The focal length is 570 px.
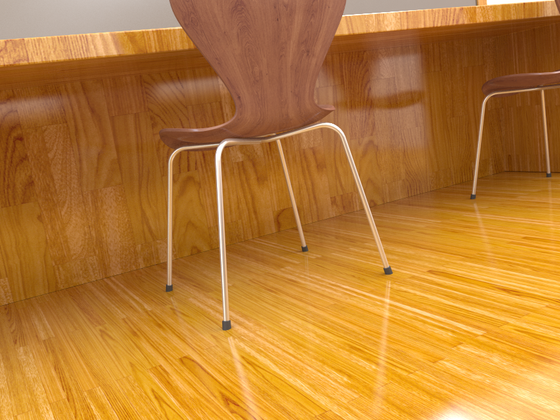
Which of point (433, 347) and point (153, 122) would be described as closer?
point (433, 347)

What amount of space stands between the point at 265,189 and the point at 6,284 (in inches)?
32.2

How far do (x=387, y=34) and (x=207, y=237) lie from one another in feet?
2.64

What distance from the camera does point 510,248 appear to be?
1.34 meters

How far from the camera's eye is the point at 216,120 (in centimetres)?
177

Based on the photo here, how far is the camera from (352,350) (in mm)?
925

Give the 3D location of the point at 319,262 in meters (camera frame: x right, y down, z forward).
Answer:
(0.10, 0.14, 1.46)

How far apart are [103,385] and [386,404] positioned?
18.6 inches

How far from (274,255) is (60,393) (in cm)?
79

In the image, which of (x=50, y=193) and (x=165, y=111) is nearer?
(x=50, y=193)

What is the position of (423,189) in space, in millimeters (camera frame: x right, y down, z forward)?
(555, -80, 2207)

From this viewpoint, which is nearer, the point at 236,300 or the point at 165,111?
the point at 236,300

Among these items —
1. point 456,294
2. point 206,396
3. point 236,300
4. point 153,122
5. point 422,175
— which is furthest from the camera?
point 422,175

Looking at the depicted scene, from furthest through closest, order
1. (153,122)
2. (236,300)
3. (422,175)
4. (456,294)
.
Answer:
(422,175) → (153,122) → (236,300) → (456,294)

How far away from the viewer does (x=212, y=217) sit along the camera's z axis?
1.79 m

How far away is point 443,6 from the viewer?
7.36 feet

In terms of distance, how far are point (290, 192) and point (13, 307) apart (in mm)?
792

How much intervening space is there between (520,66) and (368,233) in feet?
3.58

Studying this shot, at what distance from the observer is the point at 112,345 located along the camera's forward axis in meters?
1.11

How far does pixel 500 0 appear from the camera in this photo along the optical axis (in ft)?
10.3

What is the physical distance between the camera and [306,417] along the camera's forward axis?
0.74 metres

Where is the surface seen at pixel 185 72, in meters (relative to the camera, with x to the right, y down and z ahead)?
(-0.28, -0.41, 1.71)

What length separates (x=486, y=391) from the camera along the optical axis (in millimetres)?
743
